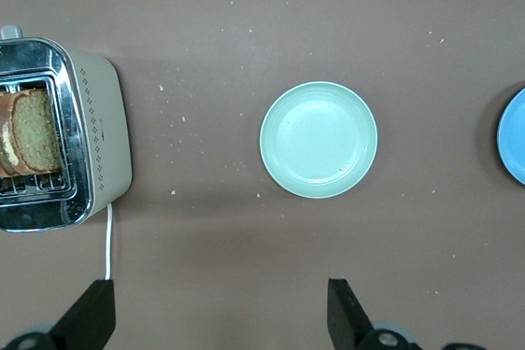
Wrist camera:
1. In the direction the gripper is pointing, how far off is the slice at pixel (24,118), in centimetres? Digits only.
27.3
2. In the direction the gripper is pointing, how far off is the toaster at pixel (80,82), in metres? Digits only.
0.315
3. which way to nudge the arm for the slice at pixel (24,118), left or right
left
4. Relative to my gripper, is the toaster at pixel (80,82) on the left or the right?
left
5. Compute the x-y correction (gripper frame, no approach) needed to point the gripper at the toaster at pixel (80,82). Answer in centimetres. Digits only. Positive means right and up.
[-20.3, 12.2]
